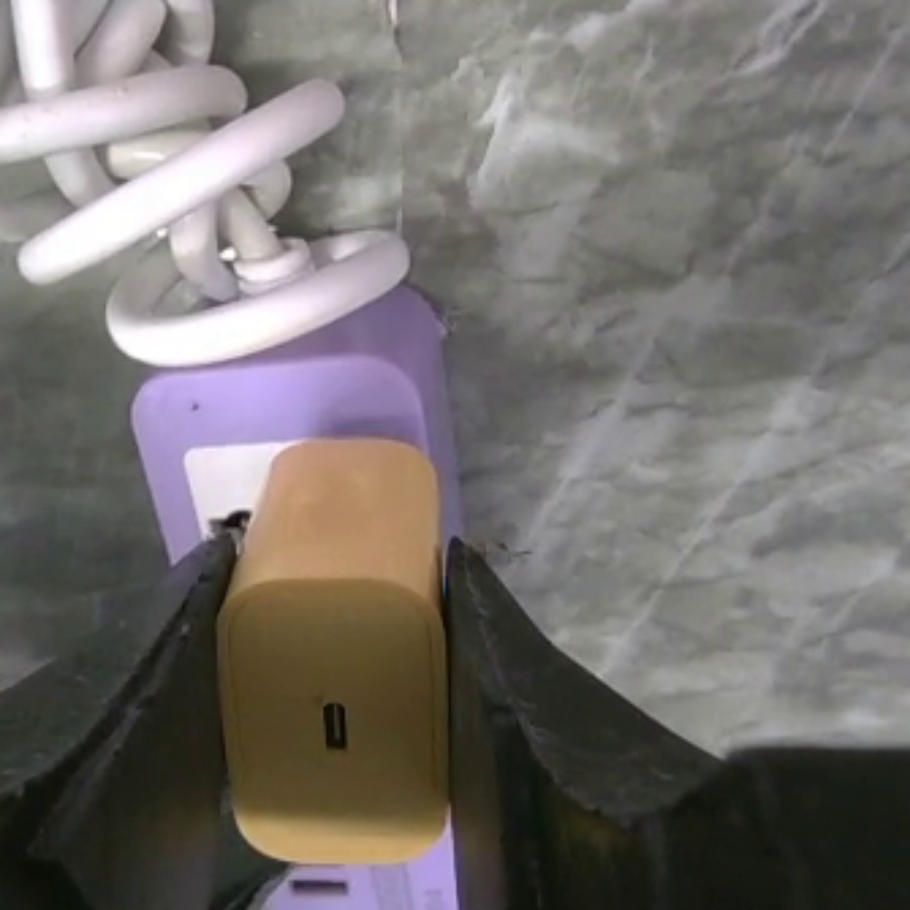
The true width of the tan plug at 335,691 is 0.03 meters.
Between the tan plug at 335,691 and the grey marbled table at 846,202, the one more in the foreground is the tan plug.
